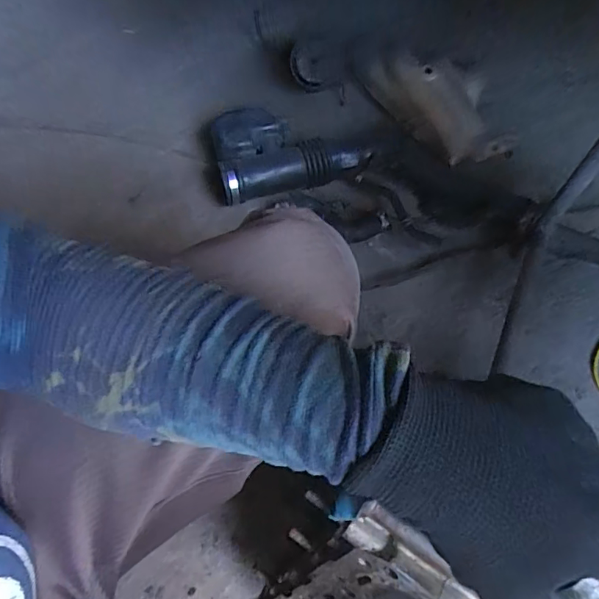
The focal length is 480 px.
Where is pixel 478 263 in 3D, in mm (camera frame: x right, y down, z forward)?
(311, -63, 821)

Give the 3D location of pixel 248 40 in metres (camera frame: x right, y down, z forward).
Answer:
(-0.112, -0.575, 1.042)

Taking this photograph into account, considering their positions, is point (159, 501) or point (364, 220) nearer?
point (159, 501)

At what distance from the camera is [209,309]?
24.0 cm

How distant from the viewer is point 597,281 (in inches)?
33.07

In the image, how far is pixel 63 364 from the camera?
24.2 centimetres

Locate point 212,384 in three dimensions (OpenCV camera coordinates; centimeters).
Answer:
(-4.1, 3.9, 22.4)

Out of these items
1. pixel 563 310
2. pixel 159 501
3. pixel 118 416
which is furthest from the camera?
pixel 563 310

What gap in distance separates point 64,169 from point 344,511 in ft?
3.32

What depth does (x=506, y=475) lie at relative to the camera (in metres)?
0.20

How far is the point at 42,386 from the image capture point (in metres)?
0.25

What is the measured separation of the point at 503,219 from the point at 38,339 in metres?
0.76

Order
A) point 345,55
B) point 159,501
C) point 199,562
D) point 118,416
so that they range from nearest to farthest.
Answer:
point 118,416
point 159,501
point 199,562
point 345,55

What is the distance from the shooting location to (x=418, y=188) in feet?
2.84

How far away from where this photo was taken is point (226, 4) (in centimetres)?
97.0

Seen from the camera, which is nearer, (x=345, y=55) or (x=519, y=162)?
(x=519, y=162)

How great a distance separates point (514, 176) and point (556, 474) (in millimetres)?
731

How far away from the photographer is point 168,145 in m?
0.95

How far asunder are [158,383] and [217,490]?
7.73 inches

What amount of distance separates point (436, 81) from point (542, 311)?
46.4cm

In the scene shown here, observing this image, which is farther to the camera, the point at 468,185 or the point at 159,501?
the point at 468,185

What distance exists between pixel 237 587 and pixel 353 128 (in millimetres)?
883

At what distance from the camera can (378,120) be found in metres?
1.03
